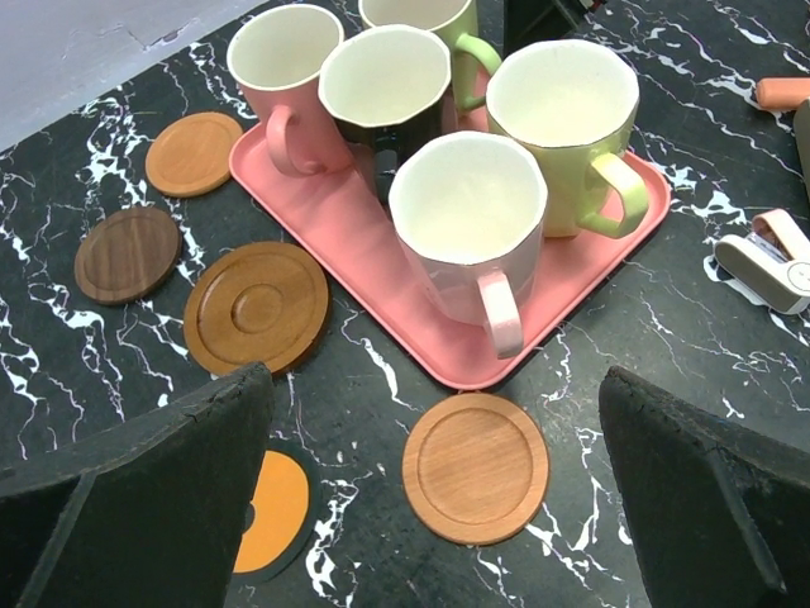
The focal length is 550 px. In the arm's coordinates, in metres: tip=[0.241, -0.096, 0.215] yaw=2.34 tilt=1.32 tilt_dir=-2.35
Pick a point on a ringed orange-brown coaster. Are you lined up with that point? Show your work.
Ringed orange-brown coaster: at (477, 459)
Spot straight below the gripper: (476, 481)
Gap right in the picture ≈ 0.001 m
Gap up in the picture ≈ 0.013 m
Picture right, in the arm's axes = (cos(yaw), sin(yaw)) = (cos(2.34), sin(2.34)) = (-0.696, 0.718)
Picture up, in the arm's axes = (-sin(yaw), cos(yaw)) = (-0.718, -0.696)
Move = gap right × picture right + gap up × picture up = 0.001 × (-0.696, 0.718) + 0.013 × (-0.718, -0.696) = (-0.010, -0.008) m
New position = tip + move = (0.241, -0.096) + (-0.010, -0.008) = (0.231, -0.104) m
Distance to move = √((-0.010)² + (-0.008)²) = 0.013 m
Lined up (within 0.02 m)? 0.013 < 0.02, so yes
